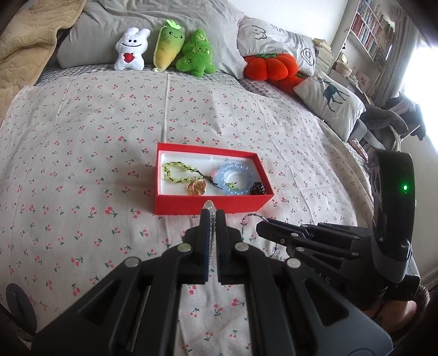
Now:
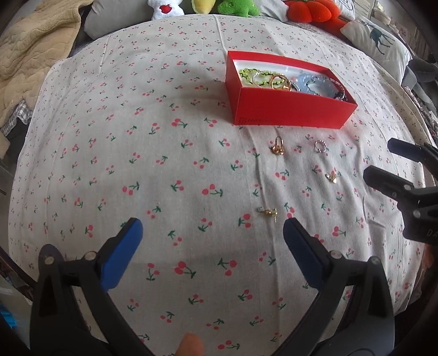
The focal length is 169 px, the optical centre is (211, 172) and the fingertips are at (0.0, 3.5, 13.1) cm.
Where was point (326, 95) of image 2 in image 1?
[243, 186]
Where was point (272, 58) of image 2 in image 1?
[199, 149]
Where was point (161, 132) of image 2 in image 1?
[97, 217]
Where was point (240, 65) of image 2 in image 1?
[167, 157]
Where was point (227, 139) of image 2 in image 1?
[147, 229]
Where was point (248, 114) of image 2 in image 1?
[165, 210]
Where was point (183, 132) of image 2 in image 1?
[113, 221]
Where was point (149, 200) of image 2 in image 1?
[90, 271]
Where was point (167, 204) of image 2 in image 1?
[102, 275]
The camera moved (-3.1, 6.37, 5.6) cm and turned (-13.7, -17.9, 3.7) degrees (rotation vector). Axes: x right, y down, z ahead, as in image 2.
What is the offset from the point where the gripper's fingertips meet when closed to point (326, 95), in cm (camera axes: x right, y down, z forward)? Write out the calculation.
Same point in image 1: (243, 186)
Lens distortion: too large to triangulate
Depth ≈ 18.7 cm
Right of the camera ≈ 16.8 cm
Down from the camera ≈ -11.3 cm
Offset = (right, down, depth) − fingertips = (16.8, -11.3, 18.7) − (0.0, 3.5, 13.1) = (16.8, -14.8, 5.6) cm
Between the fingers? no
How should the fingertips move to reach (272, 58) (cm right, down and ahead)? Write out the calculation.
Same point in image 1: (199, 149)
Lens distortion: too large to triangulate
Depth ≈ 19.2 cm
Right of the camera ≈ 8.8 cm
Down from the camera ≈ -16.5 cm
Offset = (right, down, depth) − fingertips = (8.8, -16.5, 19.2) − (0.0, 3.5, 13.1) = (8.8, -20.0, 6.1) cm
Between the fingers? no
